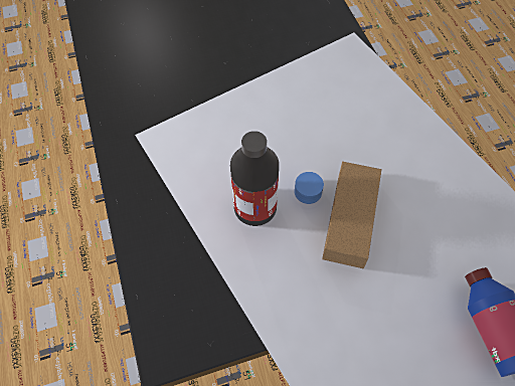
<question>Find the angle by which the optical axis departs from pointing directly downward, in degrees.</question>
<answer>30</answer>
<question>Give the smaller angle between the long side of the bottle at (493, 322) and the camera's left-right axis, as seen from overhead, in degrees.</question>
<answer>75</answer>
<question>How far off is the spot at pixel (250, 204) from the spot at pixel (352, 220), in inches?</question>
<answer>5</answer>
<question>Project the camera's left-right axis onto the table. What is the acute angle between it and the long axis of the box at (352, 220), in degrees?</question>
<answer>76</answer>
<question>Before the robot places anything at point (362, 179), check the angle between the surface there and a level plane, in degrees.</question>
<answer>0</answer>
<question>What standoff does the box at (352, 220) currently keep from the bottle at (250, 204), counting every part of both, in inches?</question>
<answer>3</answer>
